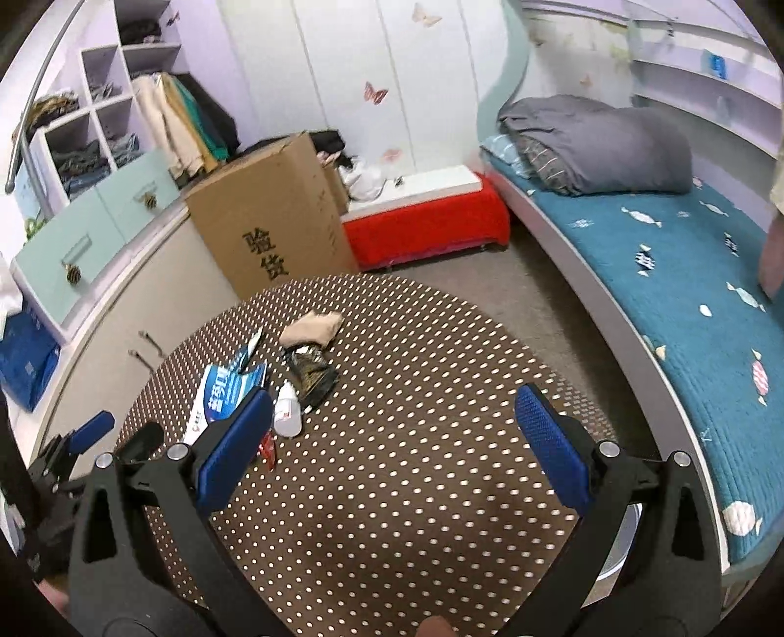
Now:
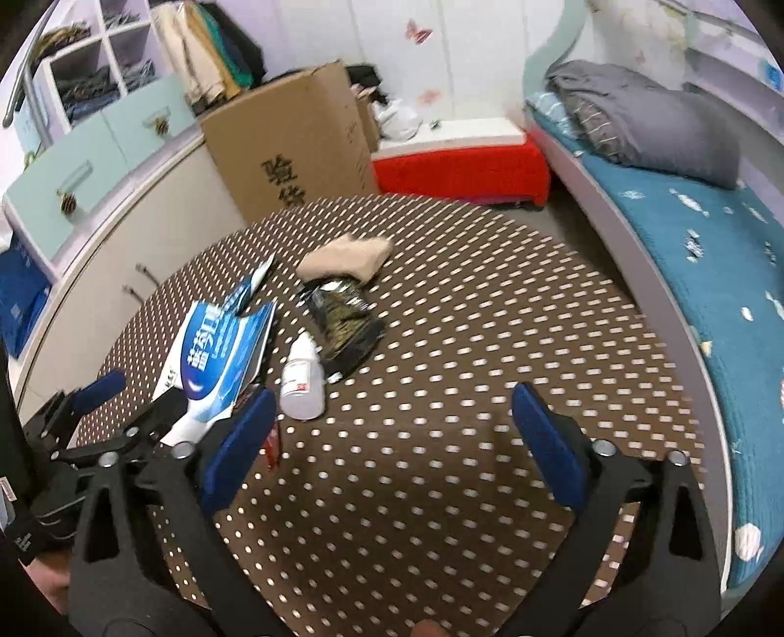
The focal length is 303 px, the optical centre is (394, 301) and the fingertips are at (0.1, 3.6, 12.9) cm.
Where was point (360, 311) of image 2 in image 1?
[322, 365]
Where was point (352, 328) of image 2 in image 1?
[316, 377]
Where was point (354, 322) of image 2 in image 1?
[317, 373]
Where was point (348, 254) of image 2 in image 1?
[312, 327]
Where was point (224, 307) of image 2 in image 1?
[229, 368]
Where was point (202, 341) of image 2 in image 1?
[217, 392]
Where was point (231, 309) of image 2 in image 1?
[235, 369]
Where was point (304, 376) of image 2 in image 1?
[288, 408]
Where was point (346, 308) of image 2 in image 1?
[312, 364]
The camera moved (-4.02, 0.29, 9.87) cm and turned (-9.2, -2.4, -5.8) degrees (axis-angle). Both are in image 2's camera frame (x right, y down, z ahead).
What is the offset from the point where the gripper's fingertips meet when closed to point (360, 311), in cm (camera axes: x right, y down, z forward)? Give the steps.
Match in image 1: (322, 365)
Lens distortion: too large to triangulate
Depth by eye ≈ 19.3 cm
Right of the camera = (x - centre x) · depth / focal length = (360 - 394) · 19.3 / 303 = -2.2 cm
Down from the camera = (y - centre y) · depth / focal length = (311 - 301) · 19.3 / 303 = 0.6 cm
Offset = (right, down, depth) - fingertips = (-2.2, 0.6, 19.3) - (0.1, 3.6, 12.9) = (-2.3, -3.0, 6.4) cm
Is that point where the fingertips would close? no
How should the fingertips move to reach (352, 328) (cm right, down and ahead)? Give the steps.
Match in image 1: (316, 377)
Lens distortion: too large to triangulate
Depth by eye ≈ 17.7 cm
Right of the camera = (x - centre x) · depth / focal length = (352 - 394) · 17.7 / 303 = -2.5 cm
Down from the camera = (y - centre y) · depth / focal length = (328 - 301) · 17.7 / 303 = 1.6 cm
Offset = (right, down, depth) - fingertips = (-2.5, 1.6, 17.7) - (0.1, 3.6, 12.9) = (-2.6, -2.0, 4.8) cm
Is that point where the fingertips would close? no
